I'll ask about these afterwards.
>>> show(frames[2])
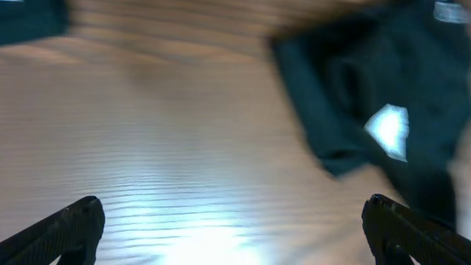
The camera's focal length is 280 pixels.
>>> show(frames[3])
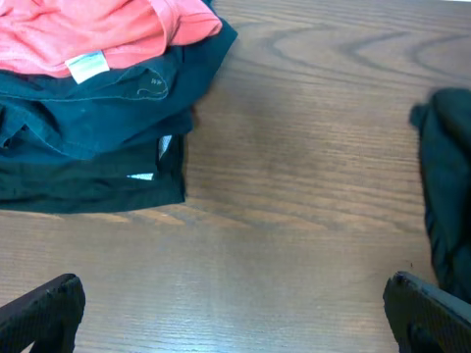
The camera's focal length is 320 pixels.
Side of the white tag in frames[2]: right.
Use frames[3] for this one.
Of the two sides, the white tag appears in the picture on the left.
